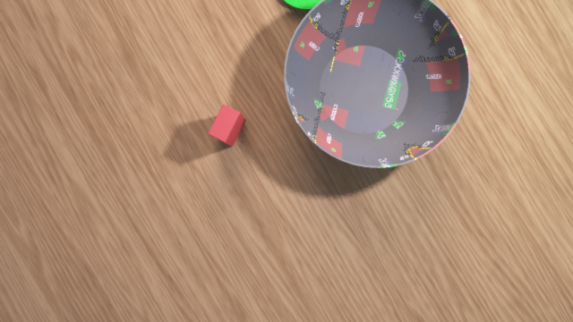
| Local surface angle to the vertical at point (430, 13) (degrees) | 10 |
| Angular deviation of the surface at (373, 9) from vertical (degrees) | 24 |
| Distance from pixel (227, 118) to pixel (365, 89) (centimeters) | 22.3 |
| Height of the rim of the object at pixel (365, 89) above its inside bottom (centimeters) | 11.7 |
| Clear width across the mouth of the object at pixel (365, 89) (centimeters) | 23.3 |
